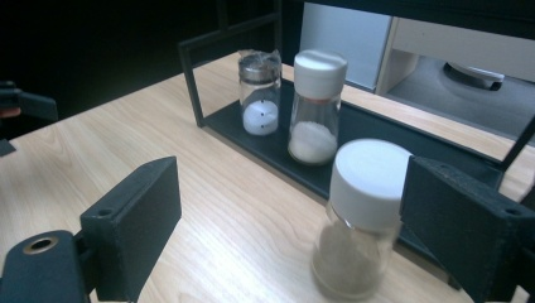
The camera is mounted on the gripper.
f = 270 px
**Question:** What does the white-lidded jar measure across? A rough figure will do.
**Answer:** roughly 5 centimetres

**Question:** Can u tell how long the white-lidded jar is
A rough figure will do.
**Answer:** roughly 14 centimetres

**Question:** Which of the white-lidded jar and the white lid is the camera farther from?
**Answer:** the white-lidded jar

